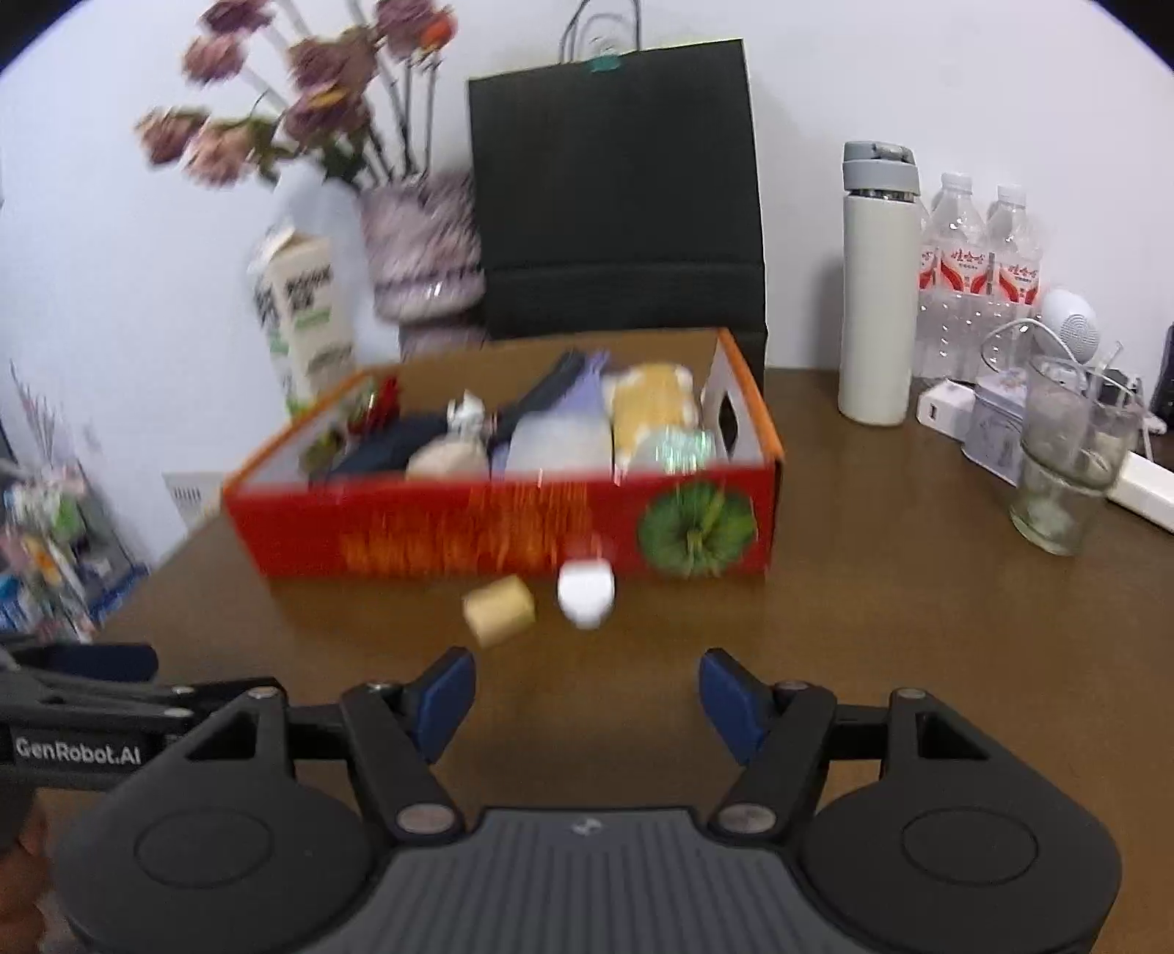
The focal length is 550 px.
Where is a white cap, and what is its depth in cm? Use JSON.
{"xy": [585, 589], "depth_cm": 26.8}
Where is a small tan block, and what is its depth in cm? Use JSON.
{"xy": [501, 610], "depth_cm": 26.5}
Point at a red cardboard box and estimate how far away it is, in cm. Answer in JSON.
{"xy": [514, 529], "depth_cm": 27.0}
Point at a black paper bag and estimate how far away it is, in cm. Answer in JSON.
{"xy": [617, 191], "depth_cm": 39.3}
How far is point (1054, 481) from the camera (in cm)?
23.8
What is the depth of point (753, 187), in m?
0.353
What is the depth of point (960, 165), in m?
0.357
